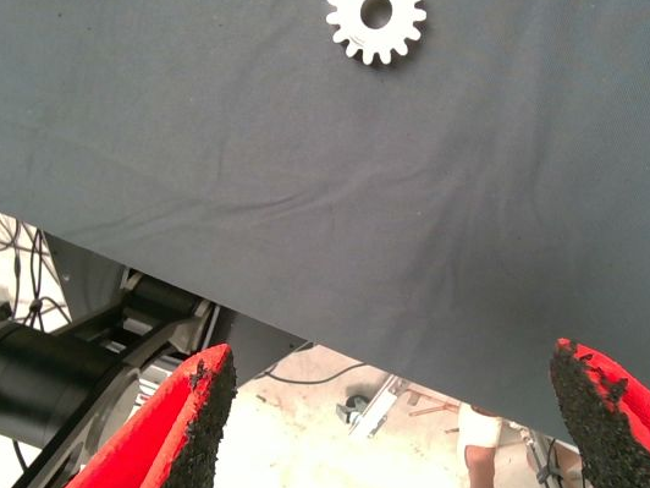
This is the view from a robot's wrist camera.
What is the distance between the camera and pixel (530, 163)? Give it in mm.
Maybe 281 millimetres.
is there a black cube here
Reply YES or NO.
NO.
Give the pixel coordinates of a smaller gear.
(379, 10)
